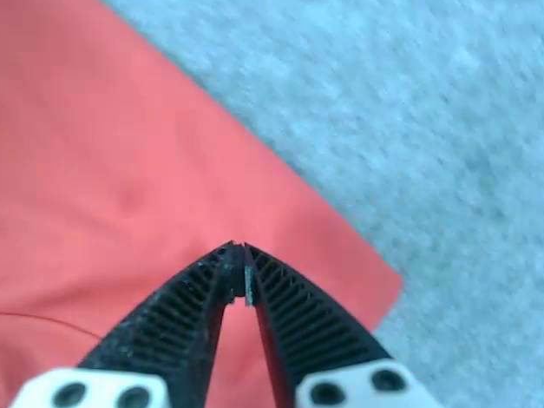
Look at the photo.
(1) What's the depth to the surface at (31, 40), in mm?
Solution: Approximately 173mm
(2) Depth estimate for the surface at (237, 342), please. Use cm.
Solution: Approximately 20.2cm
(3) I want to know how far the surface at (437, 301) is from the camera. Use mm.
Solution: Approximately 214mm
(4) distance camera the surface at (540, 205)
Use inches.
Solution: Approximately 8.6in
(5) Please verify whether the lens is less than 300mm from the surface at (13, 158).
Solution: Yes
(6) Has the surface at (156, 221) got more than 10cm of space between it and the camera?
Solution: Yes
